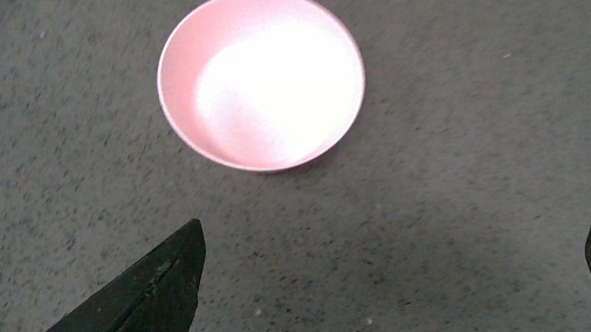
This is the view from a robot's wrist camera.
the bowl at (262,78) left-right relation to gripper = left
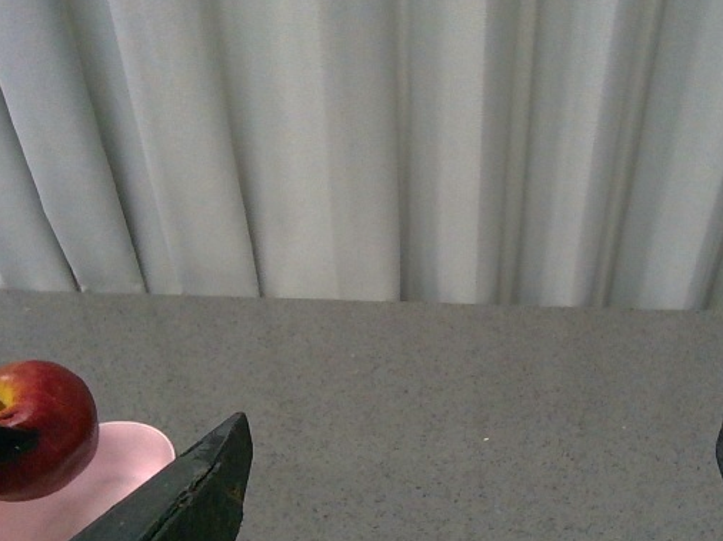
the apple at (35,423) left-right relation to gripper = left
